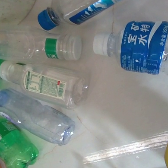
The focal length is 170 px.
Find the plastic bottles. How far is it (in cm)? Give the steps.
Location: (42, 84)
Opposite edges: (38, 99), (47, 65)
Size in the image = √((47 − 38)² + (99 − 65)²) = 35 px
Physical size ≈ 5.3 cm
Depth = focal length × physical size ÷ size in the image = 170 × 5.3 ÷ 35 = 25.7 cm
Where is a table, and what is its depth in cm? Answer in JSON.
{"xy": [136, 114], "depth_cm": 25.8}
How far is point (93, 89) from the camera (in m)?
0.284
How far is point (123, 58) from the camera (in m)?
0.203
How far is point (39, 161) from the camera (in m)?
0.352
